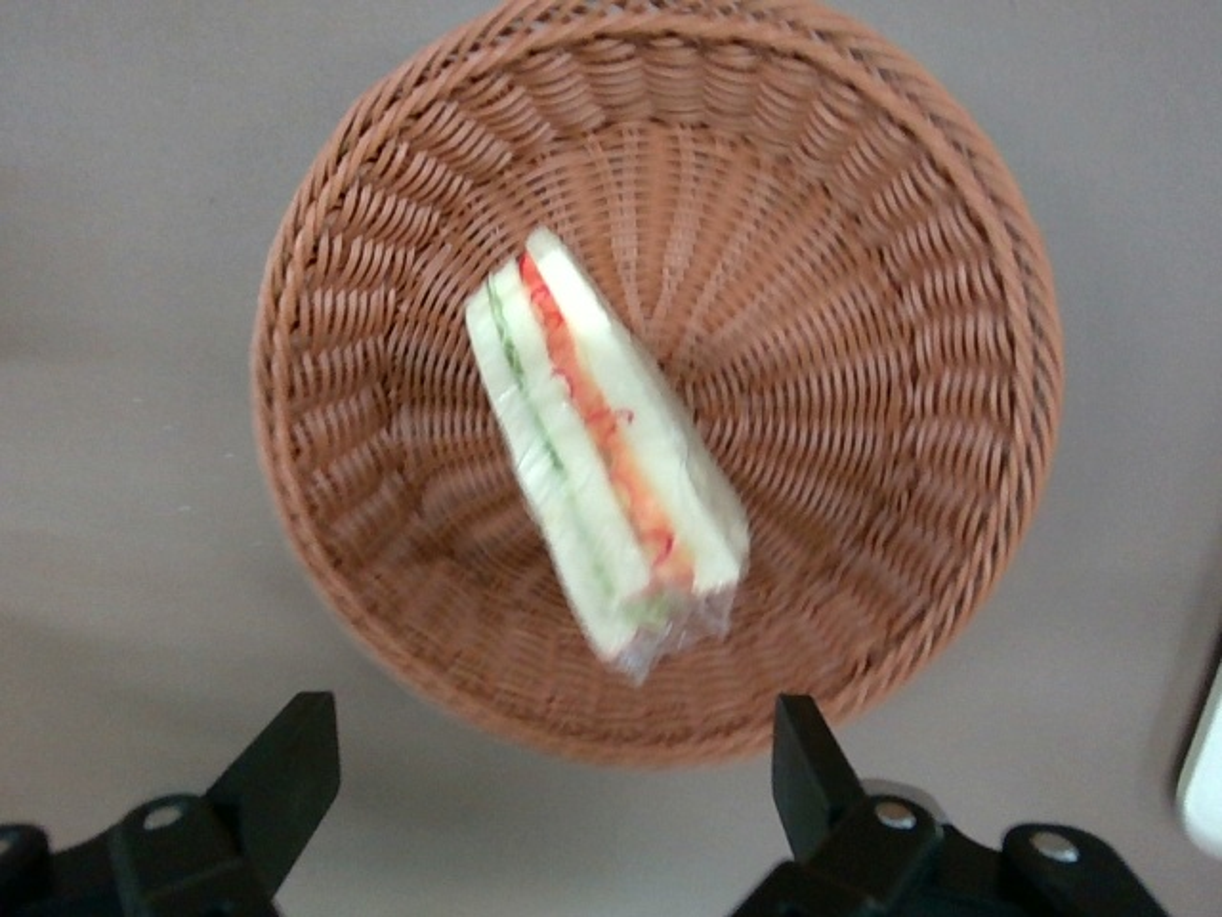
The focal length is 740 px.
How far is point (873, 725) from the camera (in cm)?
36.7
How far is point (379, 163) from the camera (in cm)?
25.0
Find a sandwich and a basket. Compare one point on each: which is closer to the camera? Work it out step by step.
Sandwich: at (600, 459), depth: about 22.9 cm
Basket: at (380, 230), depth: about 27.3 cm
Compare the depths: 22.9 < 27.3
Closer: sandwich
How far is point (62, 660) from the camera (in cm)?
37.1
